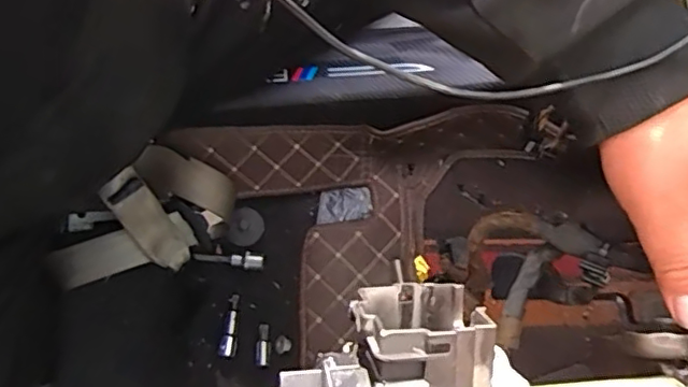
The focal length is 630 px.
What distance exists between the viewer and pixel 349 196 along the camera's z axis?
2.606ft

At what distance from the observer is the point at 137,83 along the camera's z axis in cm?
40.0

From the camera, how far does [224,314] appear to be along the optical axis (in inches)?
29.14

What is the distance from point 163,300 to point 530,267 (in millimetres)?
466

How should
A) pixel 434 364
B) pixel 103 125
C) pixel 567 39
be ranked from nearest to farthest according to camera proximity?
pixel 434 364 → pixel 567 39 → pixel 103 125

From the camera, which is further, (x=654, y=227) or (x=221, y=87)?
(x=221, y=87)

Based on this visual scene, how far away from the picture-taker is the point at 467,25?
335 millimetres

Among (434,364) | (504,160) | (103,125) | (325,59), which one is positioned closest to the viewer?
(434,364)

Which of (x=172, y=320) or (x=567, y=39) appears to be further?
(x=172, y=320)

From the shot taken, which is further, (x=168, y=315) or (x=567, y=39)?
(x=168, y=315)

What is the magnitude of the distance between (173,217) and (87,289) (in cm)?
12.5

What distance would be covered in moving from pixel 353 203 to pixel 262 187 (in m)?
0.115

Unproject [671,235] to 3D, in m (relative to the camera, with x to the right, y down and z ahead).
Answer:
(0.161, 0.021, 0.310)

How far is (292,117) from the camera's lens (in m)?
0.730

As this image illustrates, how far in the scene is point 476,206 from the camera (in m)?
0.778

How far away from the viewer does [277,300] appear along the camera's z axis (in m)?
0.747

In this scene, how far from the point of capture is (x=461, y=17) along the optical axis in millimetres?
334

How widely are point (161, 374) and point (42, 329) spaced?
0.477ft

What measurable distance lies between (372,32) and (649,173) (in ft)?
1.533

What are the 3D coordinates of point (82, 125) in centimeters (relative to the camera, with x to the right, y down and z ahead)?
(-15.8, -4.1, 38.1)

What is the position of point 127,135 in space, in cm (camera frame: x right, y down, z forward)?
(-14.6, -3.9, 42.5)

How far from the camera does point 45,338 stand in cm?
72.2

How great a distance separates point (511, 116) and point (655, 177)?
0.434 m
